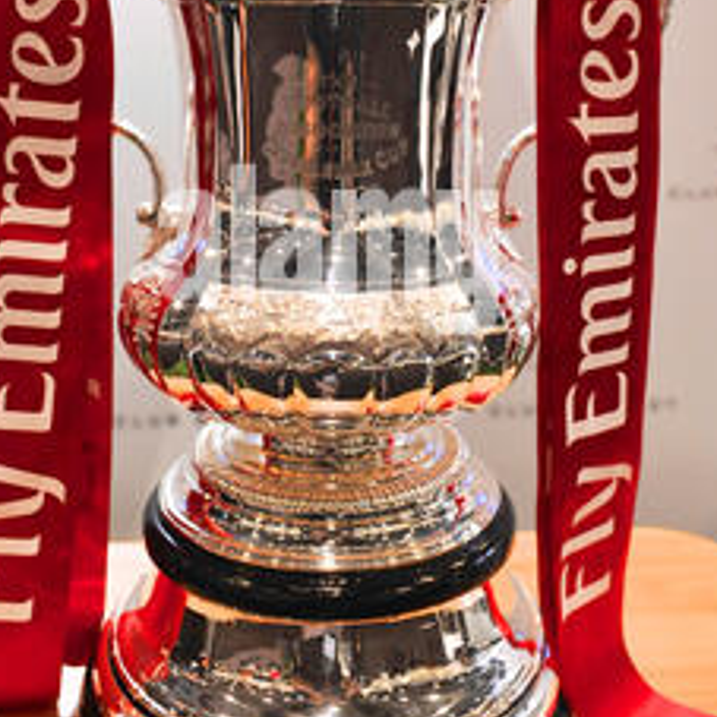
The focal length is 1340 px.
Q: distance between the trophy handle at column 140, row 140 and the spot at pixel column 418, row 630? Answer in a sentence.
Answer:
From the trophy handle at column 140, row 140 to the spot at pixel column 418, row 630 it is 284 mm.
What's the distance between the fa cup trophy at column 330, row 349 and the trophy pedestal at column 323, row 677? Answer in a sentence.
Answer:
The trophy pedestal at column 323, row 677 lies at a distance from the fa cup trophy at column 330, row 349 of about 161 mm.
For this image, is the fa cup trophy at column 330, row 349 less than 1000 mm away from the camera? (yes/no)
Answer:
yes
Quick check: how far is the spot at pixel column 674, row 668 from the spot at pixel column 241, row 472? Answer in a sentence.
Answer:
Measured in 3D, the distance from the spot at pixel column 674, row 668 to the spot at pixel column 241, row 472 is 297 mm.
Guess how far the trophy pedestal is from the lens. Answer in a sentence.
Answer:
Along the camera's viewing axis, the trophy pedestal is 645 mm out.
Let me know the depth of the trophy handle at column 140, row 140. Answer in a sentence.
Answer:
The camera's distance to the trophy handle at column 140, row 140 comes out to 688 mm.
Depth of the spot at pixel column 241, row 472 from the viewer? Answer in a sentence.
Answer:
The range from the camera to the spot at pixel column 241, row 472 is 705 mm.
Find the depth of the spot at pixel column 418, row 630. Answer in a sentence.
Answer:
In this image, the depth of the spot at pixel column 418, row 630 is roughly 666 mm.
